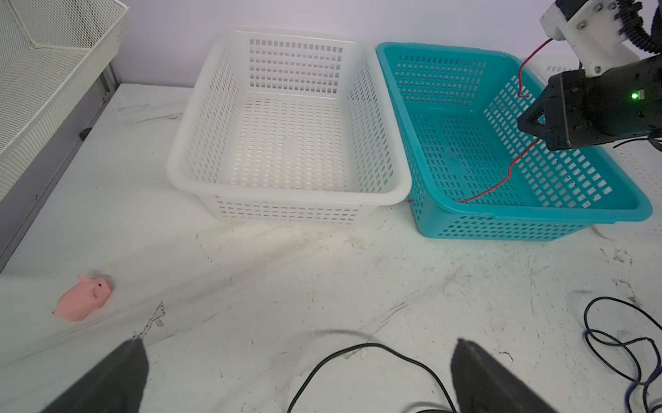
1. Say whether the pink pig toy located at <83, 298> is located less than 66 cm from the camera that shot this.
yep
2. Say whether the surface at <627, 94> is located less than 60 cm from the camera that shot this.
yep
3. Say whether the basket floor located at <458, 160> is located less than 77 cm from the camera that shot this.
yep
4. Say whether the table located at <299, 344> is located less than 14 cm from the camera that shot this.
nope
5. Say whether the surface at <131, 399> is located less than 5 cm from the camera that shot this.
nope
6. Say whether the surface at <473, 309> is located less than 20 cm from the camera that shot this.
nope
